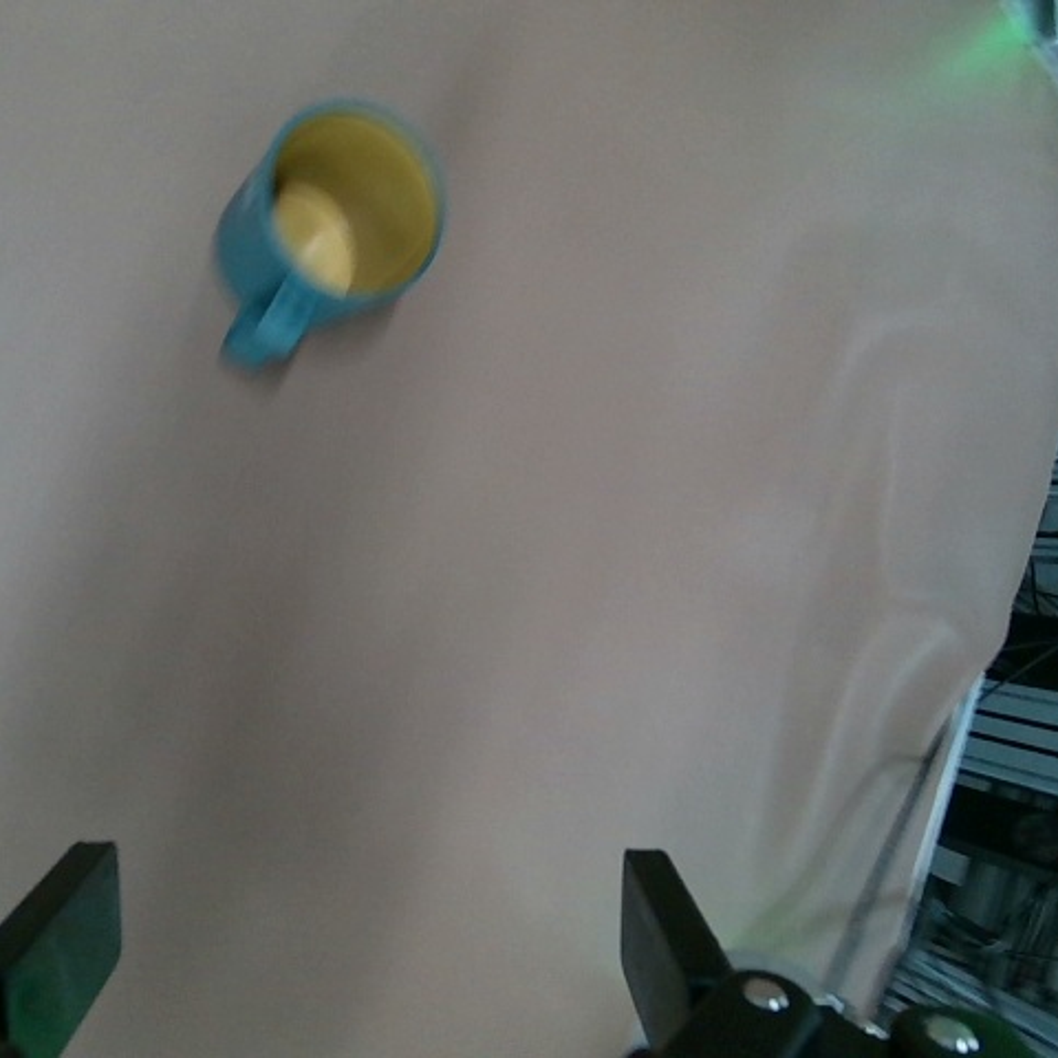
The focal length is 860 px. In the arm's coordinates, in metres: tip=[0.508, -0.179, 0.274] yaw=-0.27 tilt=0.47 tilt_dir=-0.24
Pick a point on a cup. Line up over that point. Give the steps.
Cup: pixel (336, 217)
Spot straight below the gripper: (145, 632)
Error right in the image ≈ 0.101 m
Error up in the image ≈ 0.205 m
Image right, in the arm's axes = (cos(yaw), sin(yaw)) = (cos(-0.27), sin(-0.27)) = (0.964, -0.267)
Image up, in the arm's axes = (-sin(yaw), cos(yaw)) = (0.267, 0.964)
Move = error right · image right + error up · image up = 0.101 · (0.964, -0.267) + 0.205 · (0.267, 0.964) = (0.152, 0.171) m
Target = tip + move = (0.508, -0.179) + (0.152, 0.171) = (0.660, -0.008) m
Length of the move = √(0.152² + 0.171²) = 0.229 m
Lined up to begin with (within 0.02 m)? 0.229 ≥ 0.02, so no
